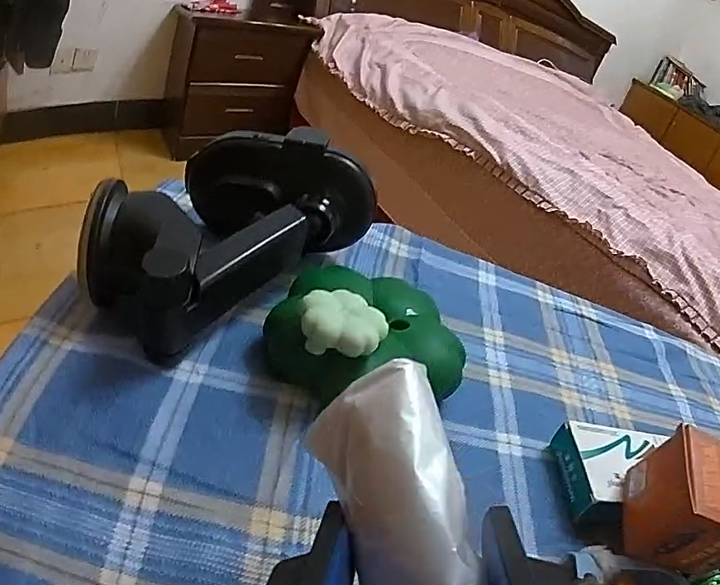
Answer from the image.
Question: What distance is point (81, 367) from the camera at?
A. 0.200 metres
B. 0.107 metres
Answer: A

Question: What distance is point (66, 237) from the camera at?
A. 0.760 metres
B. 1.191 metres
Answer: B

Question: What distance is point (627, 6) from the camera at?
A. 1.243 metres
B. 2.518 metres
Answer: B

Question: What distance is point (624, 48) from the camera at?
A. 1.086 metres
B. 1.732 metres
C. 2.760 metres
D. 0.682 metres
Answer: C

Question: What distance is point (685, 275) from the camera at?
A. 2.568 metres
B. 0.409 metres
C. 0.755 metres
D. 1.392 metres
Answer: C

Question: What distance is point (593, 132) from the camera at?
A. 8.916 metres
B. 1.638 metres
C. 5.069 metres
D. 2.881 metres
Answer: B

